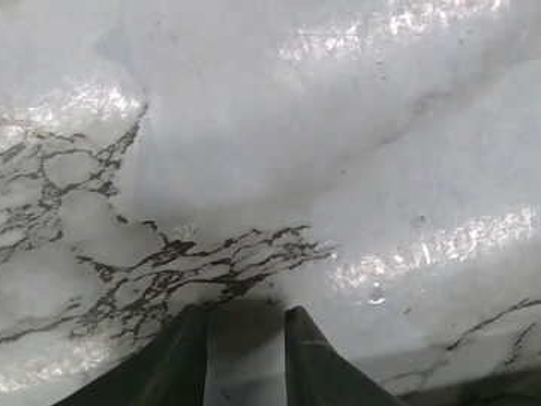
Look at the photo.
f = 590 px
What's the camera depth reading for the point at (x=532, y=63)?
It's about 149 mm away.
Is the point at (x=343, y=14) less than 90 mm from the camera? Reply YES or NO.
NO
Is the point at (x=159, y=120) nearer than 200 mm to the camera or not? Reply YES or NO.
YES
